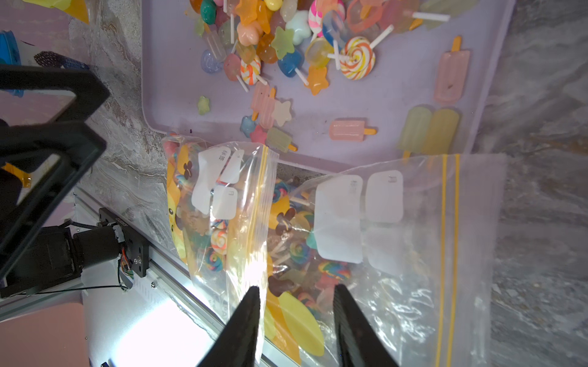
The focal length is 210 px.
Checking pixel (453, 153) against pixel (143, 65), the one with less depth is pixel (453, 153).
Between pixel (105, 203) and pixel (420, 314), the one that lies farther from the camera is pixel (105, 203).
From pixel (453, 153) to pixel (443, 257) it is 6.1 cm.
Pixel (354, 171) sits 13.2 cm from the camera.
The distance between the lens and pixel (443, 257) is 10.9 cm.
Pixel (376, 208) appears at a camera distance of 11.8 cm.
